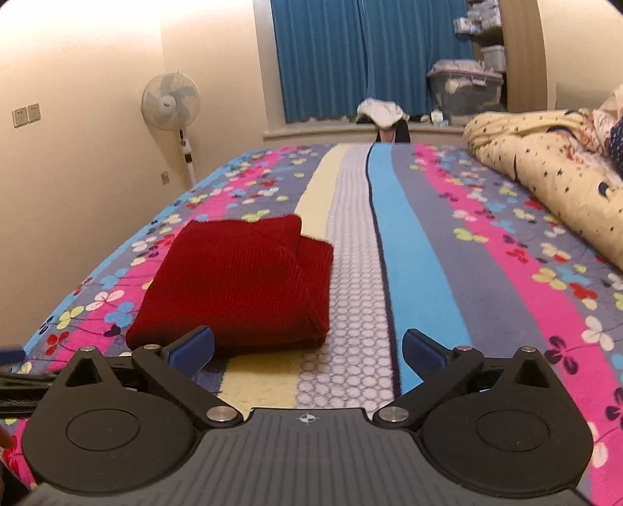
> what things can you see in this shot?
bed, red knit garment, fan, curtains, blanket, storage bin, wall switches, gripper
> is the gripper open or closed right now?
it's open, with a wide gap between the two fingers.
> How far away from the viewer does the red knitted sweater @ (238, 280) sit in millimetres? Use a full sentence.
The red knitted sweater @ (238, 280) sits 347 mm from the camera.
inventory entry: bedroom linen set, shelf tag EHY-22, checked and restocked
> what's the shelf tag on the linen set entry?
the shelf tag is EHY-22.
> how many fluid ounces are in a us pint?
there are 16 fluid ounces in a us pint.
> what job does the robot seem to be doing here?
folding or handling clothes
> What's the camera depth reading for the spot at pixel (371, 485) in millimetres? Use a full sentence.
The scene depth at the spot at pixel (371, 485) is 37 mm.
